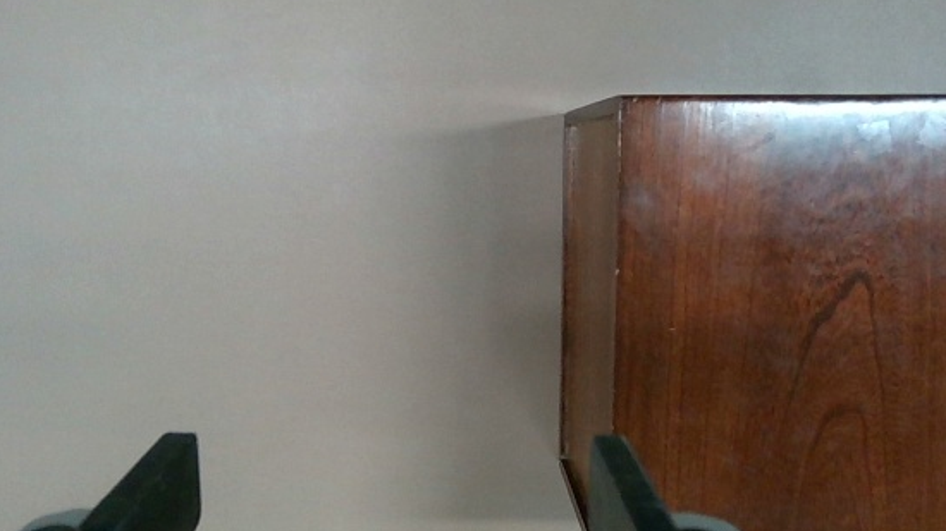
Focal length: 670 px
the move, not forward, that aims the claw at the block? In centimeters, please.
Right: 22.6 centimeters / up: 1.7 centimeters

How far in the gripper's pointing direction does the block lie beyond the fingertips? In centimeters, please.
Approximately 26.5 centimeters

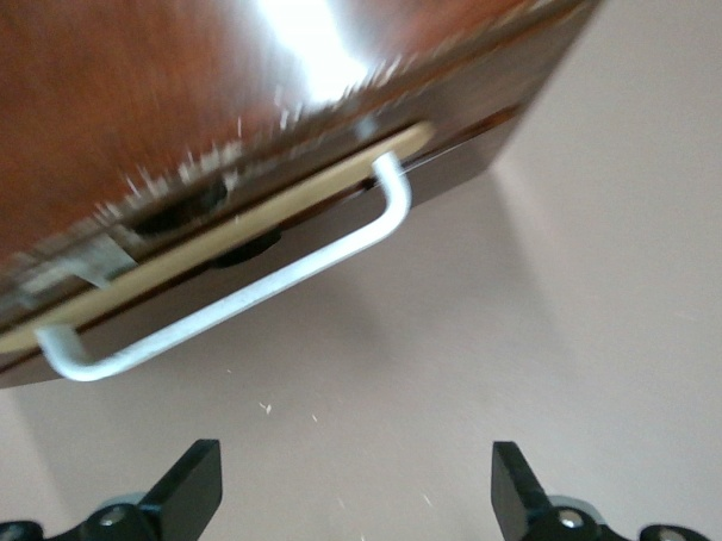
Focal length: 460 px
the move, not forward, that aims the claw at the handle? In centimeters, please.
Left: 12.3 centimeters / up: 3.7 centimeters

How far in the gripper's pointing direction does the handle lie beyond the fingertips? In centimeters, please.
Approximately 2.8 centimeters

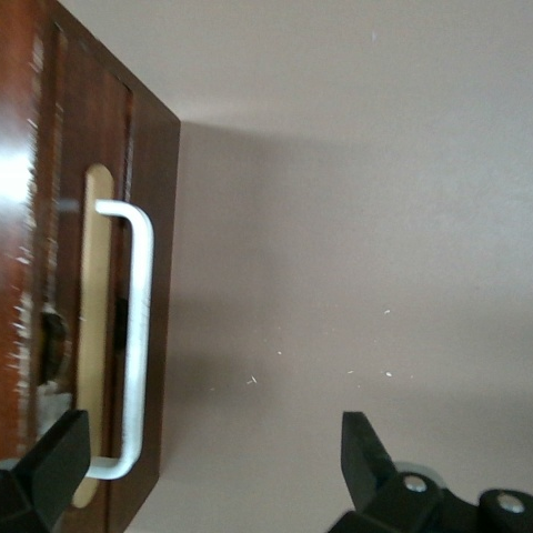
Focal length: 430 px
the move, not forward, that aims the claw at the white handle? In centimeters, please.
Left: 7.1 centimeters / down: 6.0 centimeters

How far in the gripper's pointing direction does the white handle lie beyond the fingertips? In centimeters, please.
Approximately 8.2 centimeters

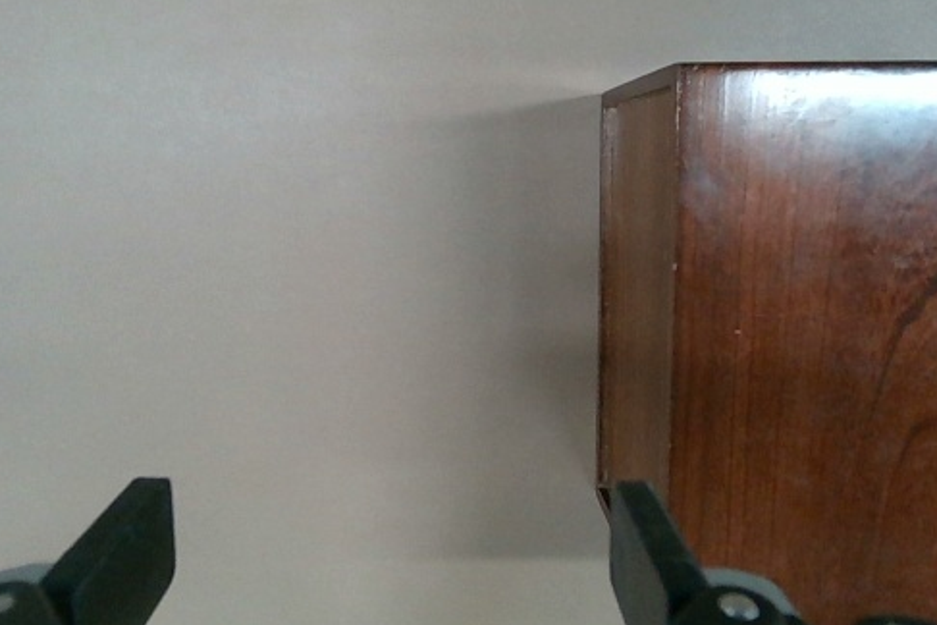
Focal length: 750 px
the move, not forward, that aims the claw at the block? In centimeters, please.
Right: 22.7 centimeters / up: 3.4 centimeters

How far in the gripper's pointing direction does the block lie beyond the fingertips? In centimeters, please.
Approximately 25.8 centimeters

